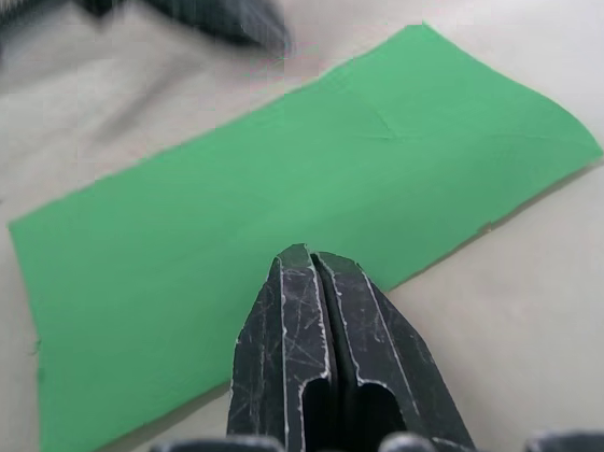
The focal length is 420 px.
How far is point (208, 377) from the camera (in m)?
0.09
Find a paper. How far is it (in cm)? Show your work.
Pixel: (383, 163)
Endpoints: (39, 343), (529, 89)
Apparent span = √((529 - 39)² + (343 - 89)²) = 552 px
True span ≈ 15.7 cm
Distance = focal length × true span / apparent span = 420 × 15.7 / 552 = 11.9 cm
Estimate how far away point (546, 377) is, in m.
0.09
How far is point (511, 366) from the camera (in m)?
0.09
